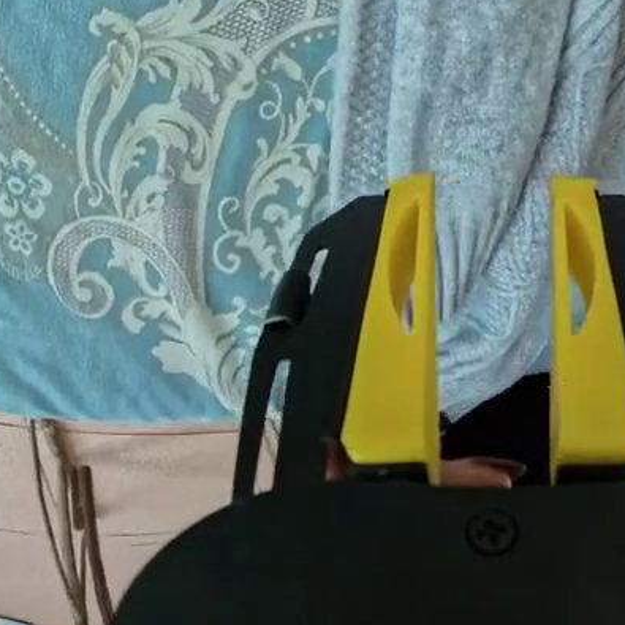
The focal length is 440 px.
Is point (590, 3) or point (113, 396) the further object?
point (113, 396)

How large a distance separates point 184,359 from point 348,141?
0.555 feet

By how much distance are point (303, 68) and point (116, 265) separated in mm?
142

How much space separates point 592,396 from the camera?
0.06 m

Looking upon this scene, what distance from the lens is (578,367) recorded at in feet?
0.22

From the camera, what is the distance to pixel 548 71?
0.22m

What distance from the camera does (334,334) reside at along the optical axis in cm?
8.7

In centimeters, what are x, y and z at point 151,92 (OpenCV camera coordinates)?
(-8.1, -9.3, 19.1)

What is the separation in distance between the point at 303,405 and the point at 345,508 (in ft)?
0.07

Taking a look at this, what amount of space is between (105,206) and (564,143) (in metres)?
0.28

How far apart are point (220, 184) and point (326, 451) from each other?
185 mm

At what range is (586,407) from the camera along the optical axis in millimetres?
63

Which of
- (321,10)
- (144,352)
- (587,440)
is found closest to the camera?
(587,440)

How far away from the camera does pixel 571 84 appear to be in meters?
0.23

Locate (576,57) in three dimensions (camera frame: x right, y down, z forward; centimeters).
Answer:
(16.2, -16.2, 21.6)

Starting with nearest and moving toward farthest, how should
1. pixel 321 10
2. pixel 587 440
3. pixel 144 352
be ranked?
1. pixel 587 440
2. pixel 321 10
3. pixel 144 352

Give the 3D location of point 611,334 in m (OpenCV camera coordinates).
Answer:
(0.052, 0.006, 0.068)

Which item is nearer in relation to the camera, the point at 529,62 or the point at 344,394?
the point at 344,394

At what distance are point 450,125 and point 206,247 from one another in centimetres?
15.4

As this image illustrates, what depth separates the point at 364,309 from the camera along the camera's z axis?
88 millimetres

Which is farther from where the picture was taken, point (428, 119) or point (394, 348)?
point (428, 119)

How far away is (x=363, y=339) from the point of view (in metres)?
0.08

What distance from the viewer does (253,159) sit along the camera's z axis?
22.6 cm
